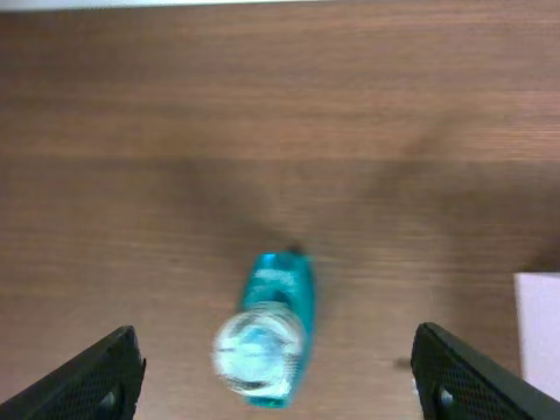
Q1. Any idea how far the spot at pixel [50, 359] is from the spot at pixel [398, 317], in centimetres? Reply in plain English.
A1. My estimate is 30.2 cm.

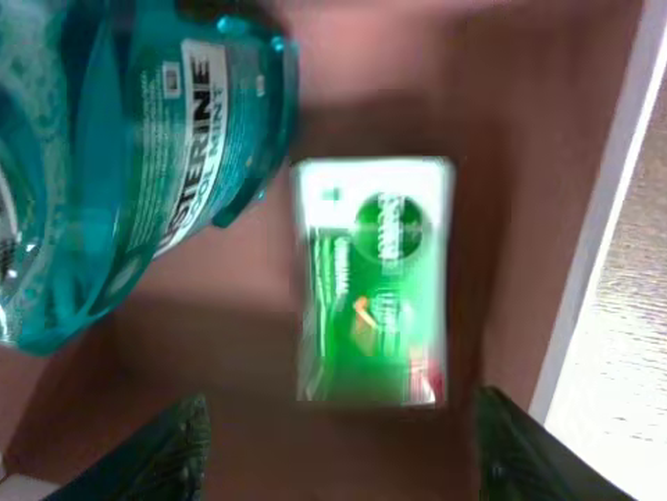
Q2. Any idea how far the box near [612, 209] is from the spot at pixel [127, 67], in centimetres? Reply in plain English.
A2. My estimate is 11.1 cm.

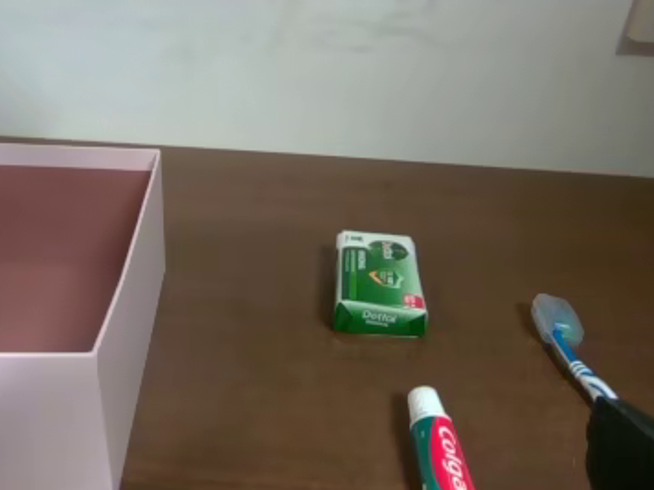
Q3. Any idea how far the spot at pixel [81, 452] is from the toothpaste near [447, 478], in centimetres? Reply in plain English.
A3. My estimate is 15.9 cm.

